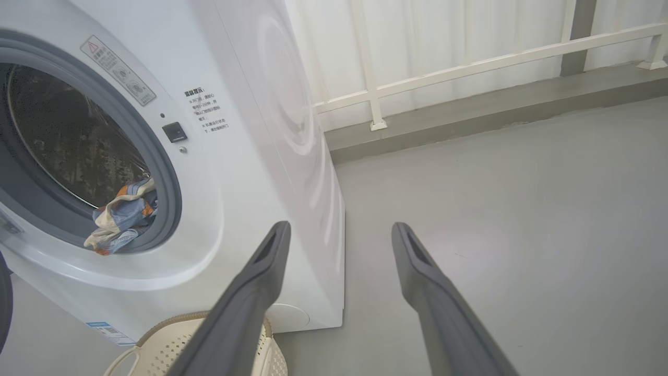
From the camera's viewpoint, the closer of the spot at pixel [360, 261] and the white railing @ [370, 78] is the spot at pixel [360, 261].
The depth gap between the spot at pixel [359, 192] and the farther spot at pixel [333, 102] is 21.6 centimeters.
The estimated depth of the spot at pixel [54, 362] from the camera is 66.6 centimeters.
The Euclidean distance from the white railing @ [370, 78] to the spot at pixel [333, 102] measures 18.9 centimeters.
The camera sees the spot at pixel [490, 196] at a depth of 74.8 centimeters.
The range from the camera to the spot at pixel [465, 130] is 106.8 centimeters.
The distance from the camera to the spot at pixel [510, 258] is 56.9 centimeters.
As the crow flies, the spot at pixel [359, 192] to the spot at pixel [54, 362] is 104.1 centimeters.
